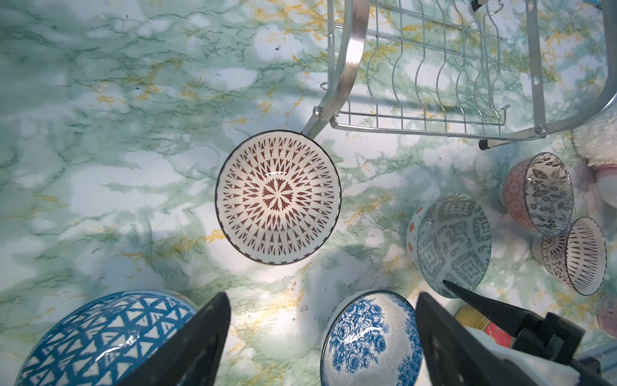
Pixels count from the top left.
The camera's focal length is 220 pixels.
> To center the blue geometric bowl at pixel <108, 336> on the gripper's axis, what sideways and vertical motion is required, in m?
0.182 meters left; 0.108 meters down
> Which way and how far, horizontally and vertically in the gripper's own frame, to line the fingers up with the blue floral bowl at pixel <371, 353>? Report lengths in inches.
2.6 inches right; 8.1 inches down
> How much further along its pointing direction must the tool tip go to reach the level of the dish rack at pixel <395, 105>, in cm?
26.6 centimeters
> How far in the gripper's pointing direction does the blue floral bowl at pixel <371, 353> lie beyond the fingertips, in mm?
84 millimeters
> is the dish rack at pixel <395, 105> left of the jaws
no
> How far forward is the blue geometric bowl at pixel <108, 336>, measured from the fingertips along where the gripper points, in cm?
4.8 centimeters
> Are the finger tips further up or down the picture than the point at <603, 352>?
up
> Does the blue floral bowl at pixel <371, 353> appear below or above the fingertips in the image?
below
